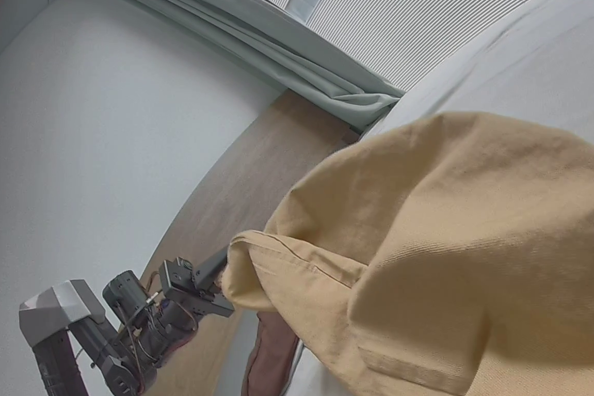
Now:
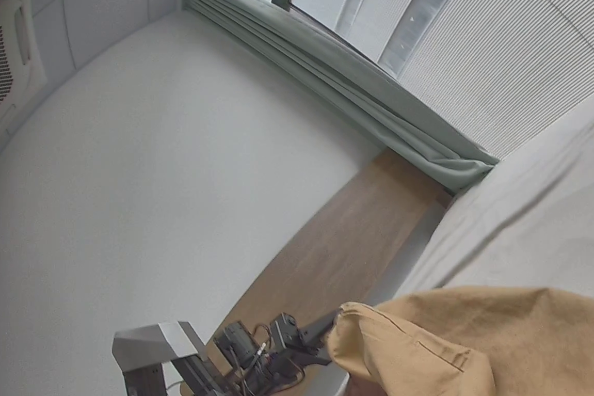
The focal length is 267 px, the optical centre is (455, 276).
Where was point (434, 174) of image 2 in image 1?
[337, 112]
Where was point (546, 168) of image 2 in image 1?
[444, 85]
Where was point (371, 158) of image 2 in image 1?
[270, 102]
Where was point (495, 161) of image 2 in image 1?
[401, 93]
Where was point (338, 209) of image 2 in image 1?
[237, 157]
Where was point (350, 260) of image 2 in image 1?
[254, 210]
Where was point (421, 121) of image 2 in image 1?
[322, 57]
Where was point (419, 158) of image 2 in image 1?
[321, 96]
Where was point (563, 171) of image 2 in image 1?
[458, 83]
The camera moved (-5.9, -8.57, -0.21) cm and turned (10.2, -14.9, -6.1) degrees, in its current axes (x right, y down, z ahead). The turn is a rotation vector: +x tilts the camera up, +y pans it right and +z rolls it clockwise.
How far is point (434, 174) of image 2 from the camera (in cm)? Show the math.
Match in image 1: (337, 112)
Lens distortion: too large to triangulate
Depth by eye ≈ 133.0 cm
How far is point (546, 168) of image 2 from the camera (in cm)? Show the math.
Match in image 1: (444, 85)
Lens distortion: too large to triangulate
Depth by eye ≈ 68.8 cm
